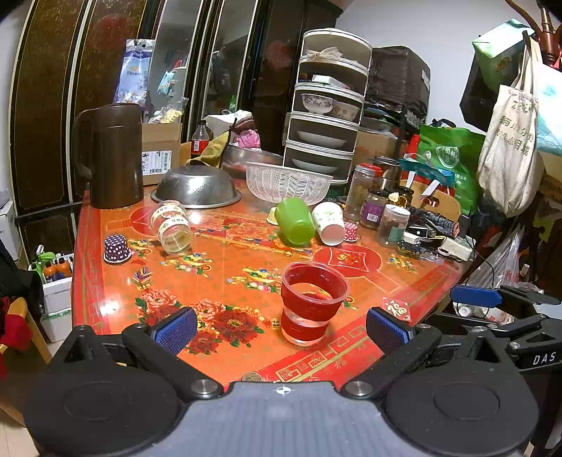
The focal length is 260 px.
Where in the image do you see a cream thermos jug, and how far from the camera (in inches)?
I don't see any cream thermos jug in this image.
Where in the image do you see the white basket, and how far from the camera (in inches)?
(286, 182), 24.4 in
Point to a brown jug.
(112, 154)
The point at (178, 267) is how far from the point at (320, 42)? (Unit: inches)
29.8 in
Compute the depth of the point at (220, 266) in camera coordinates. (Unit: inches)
16.1 in
